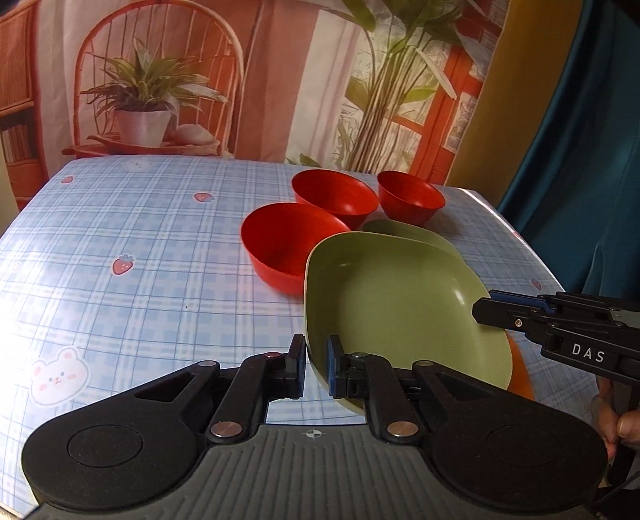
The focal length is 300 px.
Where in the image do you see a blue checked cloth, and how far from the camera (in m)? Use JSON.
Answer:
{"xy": [119, 248], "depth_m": 0.288}

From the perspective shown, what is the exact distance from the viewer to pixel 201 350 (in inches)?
9.10

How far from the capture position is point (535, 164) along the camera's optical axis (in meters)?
0.59

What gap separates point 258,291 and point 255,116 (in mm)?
405

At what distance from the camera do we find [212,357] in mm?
229

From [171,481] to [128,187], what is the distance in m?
0.44

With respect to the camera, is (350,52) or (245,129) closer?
(350,52)

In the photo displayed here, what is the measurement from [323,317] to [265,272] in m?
0.09

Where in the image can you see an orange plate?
(520, 372)

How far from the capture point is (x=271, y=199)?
417 mm

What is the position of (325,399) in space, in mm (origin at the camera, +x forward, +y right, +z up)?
(223, 9, -106)

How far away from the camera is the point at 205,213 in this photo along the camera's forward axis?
0.36 metres

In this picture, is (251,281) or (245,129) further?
(245,129)

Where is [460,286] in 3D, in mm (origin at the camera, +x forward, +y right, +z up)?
(214, 114, -15)

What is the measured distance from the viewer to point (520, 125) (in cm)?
54.1

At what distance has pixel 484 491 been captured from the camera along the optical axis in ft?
0.12

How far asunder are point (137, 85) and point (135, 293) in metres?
0.45

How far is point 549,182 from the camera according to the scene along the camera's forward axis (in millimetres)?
553

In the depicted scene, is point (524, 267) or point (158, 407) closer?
point (158, 407)

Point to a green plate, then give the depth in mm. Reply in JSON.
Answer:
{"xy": [392, 303], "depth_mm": 205}
